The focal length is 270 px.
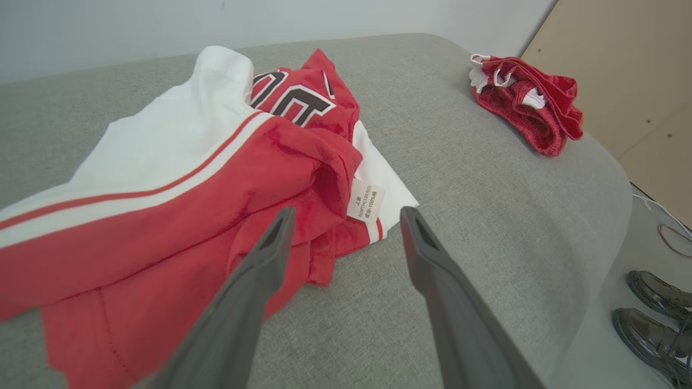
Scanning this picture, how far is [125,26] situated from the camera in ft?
1.168

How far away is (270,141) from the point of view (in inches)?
5.65

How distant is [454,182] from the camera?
24.4cm

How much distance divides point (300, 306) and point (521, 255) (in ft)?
0.635

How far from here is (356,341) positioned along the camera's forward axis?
0.499 feet

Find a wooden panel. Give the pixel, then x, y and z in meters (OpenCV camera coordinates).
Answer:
(622, 71), at (0.949, -0.395, 0.834)

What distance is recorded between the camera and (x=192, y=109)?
0.505ft

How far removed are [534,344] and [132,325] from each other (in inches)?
9.90

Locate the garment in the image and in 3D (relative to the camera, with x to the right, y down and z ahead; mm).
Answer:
(161, 178), at (-95, -5, 136)

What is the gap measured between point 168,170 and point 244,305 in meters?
0.106

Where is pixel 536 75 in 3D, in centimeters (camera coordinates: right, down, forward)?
(22.6, -13.1, 30.0)

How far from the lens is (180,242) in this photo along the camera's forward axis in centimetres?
12.6

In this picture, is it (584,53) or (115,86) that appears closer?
(115,86)

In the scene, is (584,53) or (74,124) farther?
(584,53)

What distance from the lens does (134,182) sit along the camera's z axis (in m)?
0.132

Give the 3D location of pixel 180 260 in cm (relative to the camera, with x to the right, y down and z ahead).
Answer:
(-7.9, 3.6, 12.6)

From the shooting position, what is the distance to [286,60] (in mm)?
327

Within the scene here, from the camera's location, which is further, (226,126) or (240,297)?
(226,126)

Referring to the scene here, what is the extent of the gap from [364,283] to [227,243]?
0.088m
